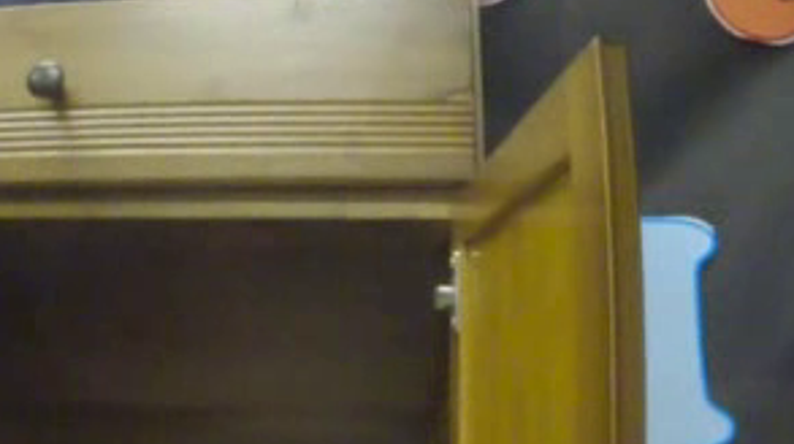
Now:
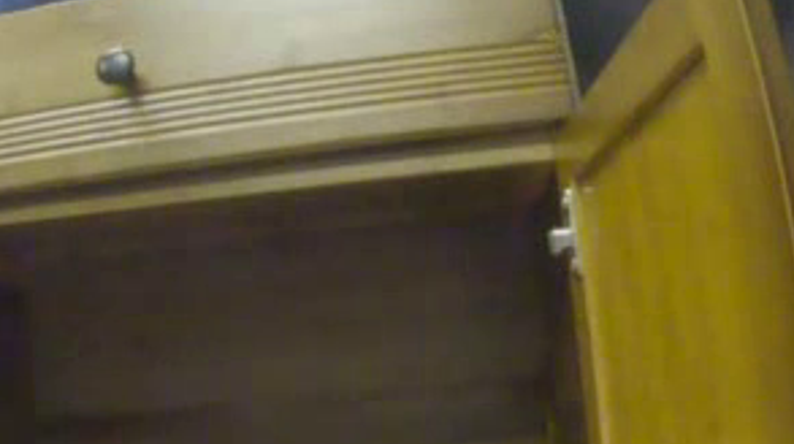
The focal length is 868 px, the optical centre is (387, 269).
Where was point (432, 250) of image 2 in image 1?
[335, 280]
